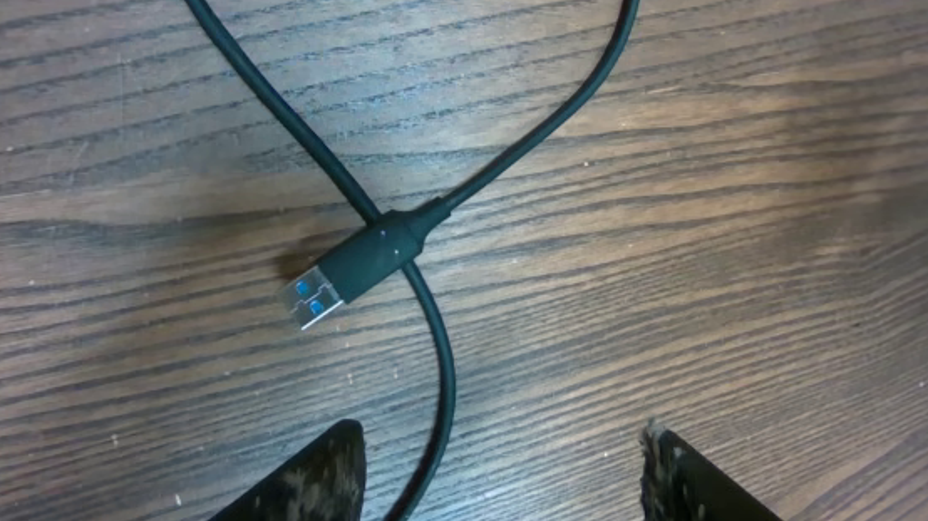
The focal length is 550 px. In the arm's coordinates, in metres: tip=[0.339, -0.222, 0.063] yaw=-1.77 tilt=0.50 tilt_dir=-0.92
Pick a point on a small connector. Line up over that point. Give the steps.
Small connector: at (312, 300)
Spot straight below the gripper: (429, 352)
Offset right in the image ~ -0.032 m
Offset up in the image ~ 0.019 m
Image right, in the arm's axes = (cos(yaw), sin(yaw)) = (cos(-1.77), sin(-1.77)) = (-0.198, -0.980)
Image up, in the arm's axes = (-sin(yaw), cos(yaw)) = (0.980, -0.198)
Move = offset right * image right + offset up * image up = -0.032 * (-0.198, -0.980) + 0.019 * (0.980, -0.198) = (0.025, 0.028) m
Target = tip + move = (0.339, -0.222) + (0.025, 0.028) = (0.364, -0.194) m
Length of the move = sqrt(0.025**2 + 0.028**2) = 0.038 m
Lined up already (within 0.02 m)? 0.038 >= 0.02, so no
